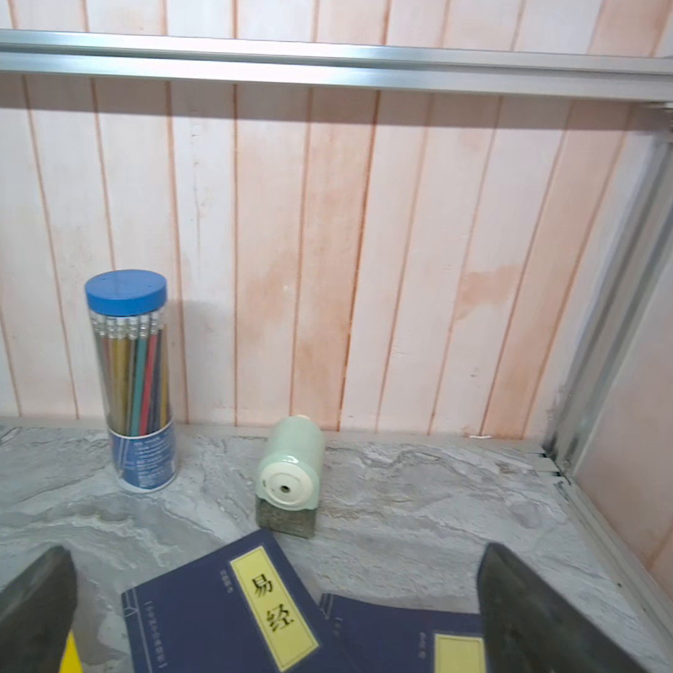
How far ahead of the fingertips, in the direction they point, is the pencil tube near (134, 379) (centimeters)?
25.2 centimeters
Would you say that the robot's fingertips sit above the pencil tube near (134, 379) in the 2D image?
no
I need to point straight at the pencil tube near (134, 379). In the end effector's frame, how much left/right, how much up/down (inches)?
5.2 inches left / 4.4 inches down
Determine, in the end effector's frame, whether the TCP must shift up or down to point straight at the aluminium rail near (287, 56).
up
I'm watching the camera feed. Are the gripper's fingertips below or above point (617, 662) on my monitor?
above
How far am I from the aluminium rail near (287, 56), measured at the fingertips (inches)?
14.4 inches
